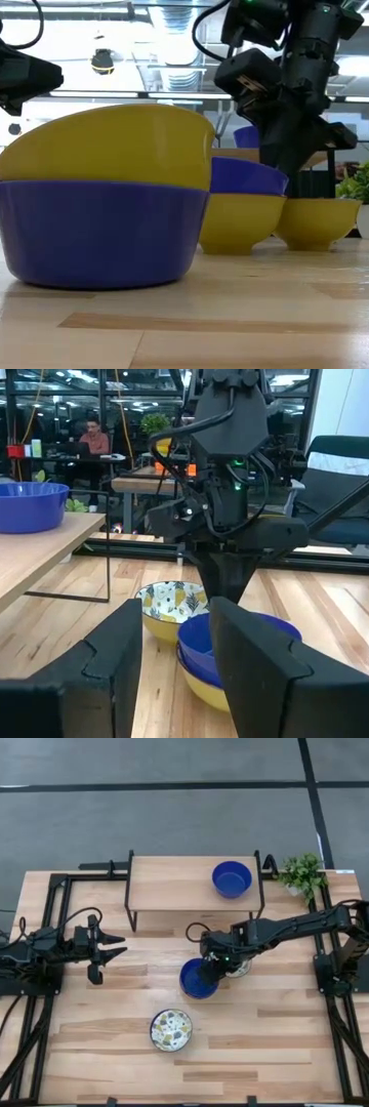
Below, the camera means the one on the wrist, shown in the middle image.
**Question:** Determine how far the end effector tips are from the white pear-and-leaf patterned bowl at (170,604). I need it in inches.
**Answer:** Around 15.3 in, I'd say.

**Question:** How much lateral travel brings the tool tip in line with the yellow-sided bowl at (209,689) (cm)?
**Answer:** About 4.3 cm right.

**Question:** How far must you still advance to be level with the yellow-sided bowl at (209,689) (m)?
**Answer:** Something like 0.139 m.

